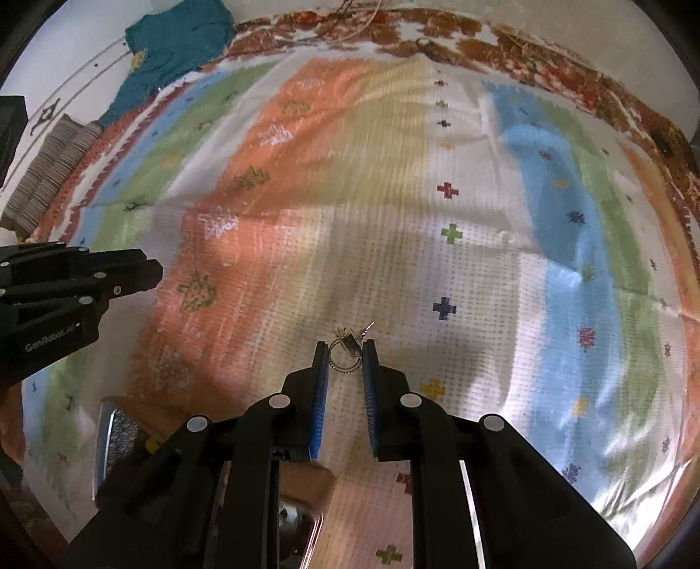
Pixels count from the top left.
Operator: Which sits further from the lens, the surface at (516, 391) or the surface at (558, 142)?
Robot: surface at (558, 142)
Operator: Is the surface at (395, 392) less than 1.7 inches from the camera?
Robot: No
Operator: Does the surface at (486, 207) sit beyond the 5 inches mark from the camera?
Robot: Yes
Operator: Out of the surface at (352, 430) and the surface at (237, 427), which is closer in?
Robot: surface at (237, 427)
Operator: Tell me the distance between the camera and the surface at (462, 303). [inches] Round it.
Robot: 7
